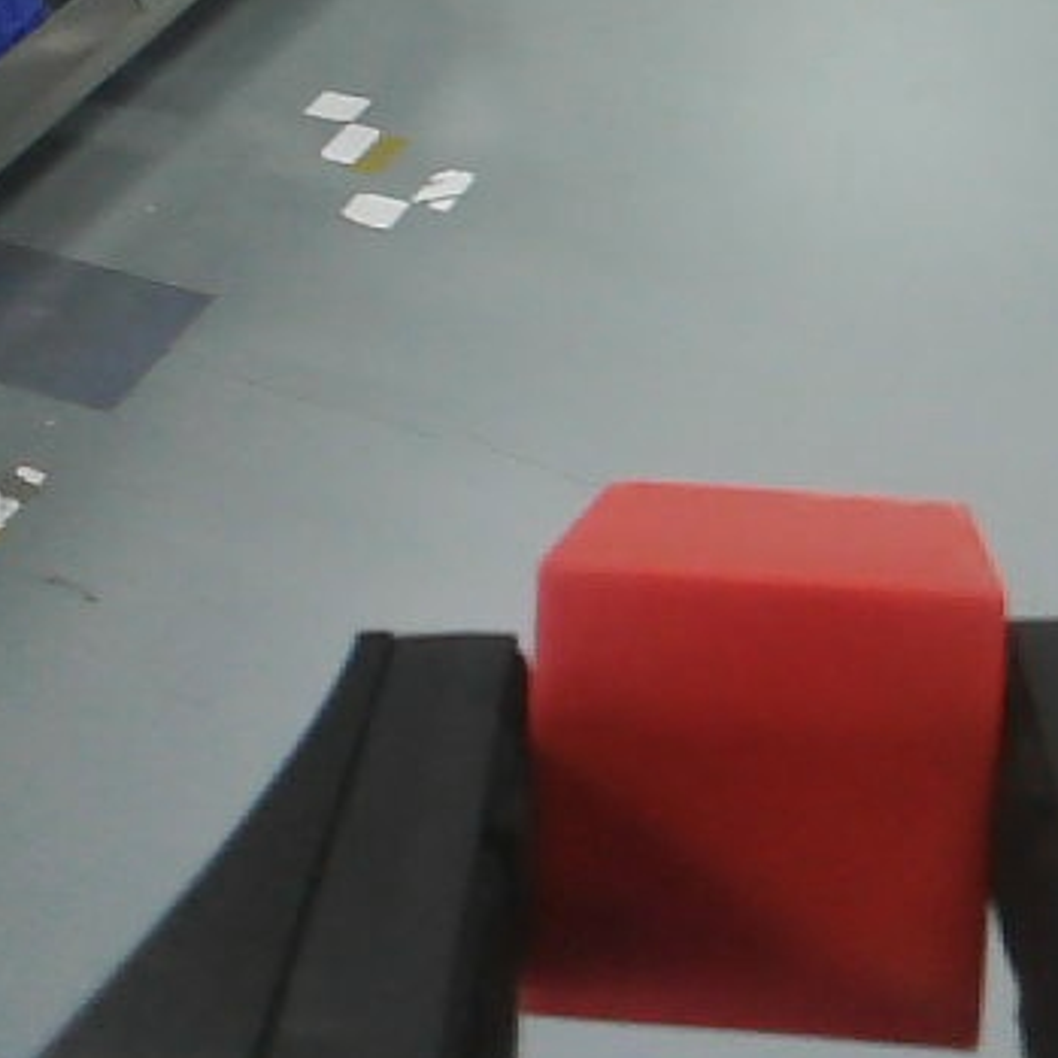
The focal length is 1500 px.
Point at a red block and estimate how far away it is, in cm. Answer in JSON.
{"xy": [765, 750], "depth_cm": 13.0}
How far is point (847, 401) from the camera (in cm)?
137.1
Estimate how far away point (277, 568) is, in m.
1.306
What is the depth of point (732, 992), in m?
0.214
